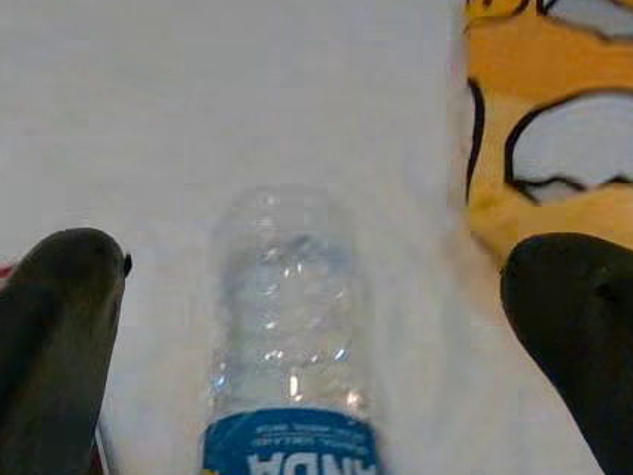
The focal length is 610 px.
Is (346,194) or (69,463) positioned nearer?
(69,463)

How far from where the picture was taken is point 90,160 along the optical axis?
347mm

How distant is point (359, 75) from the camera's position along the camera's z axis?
1.336ft

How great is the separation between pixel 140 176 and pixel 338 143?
0.381ft

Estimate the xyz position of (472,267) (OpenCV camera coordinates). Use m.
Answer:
(0.074, 0.014, 0.294)

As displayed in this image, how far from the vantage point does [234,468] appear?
0.585ft

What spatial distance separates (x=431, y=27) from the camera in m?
0.451

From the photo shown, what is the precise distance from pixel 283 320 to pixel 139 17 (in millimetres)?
316

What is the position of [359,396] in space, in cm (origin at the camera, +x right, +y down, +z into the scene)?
(1.7, 6.4, 24.8)

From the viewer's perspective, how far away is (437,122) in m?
0.371

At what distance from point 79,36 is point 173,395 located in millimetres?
321

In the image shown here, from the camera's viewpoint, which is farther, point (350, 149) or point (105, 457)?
point (350, 149)

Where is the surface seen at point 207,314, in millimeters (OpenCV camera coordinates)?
(-49, 35, 272)

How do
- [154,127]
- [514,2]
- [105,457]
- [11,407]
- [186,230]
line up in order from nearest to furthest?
1. [11,407]
2. [105,457]
3. [186,230]
4. [154,127]
5. [514,2]

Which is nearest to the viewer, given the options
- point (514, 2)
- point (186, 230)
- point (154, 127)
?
point (186, 230)

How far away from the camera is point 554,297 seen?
9.1cm

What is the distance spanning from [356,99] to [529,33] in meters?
0.133

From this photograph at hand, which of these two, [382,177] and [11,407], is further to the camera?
[382,177]

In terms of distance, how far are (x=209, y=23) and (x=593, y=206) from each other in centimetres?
32.4

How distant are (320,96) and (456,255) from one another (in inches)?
5.94

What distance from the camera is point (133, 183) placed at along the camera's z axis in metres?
0.333

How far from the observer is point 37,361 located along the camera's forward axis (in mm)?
65

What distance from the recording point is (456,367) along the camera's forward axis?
0.846 ft
